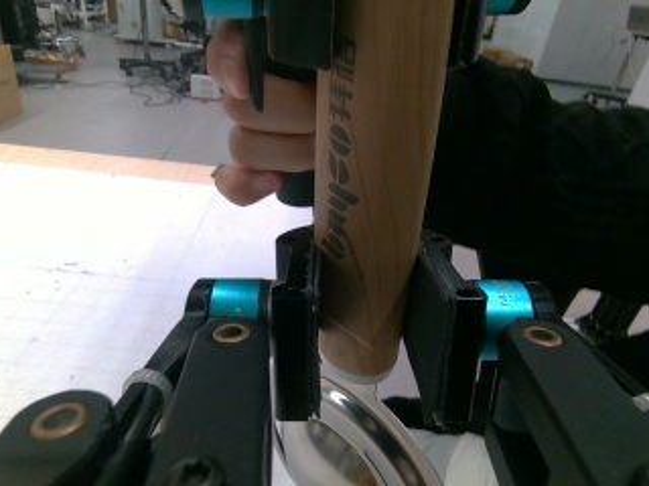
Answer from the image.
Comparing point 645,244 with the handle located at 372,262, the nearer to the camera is the handle located at 372,262.
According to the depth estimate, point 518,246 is 31.1 centimetres from the camera.
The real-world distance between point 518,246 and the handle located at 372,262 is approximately 25.5 centimetres.
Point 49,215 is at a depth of 42.6 centimetres.
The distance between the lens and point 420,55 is 7.3 centimetres.
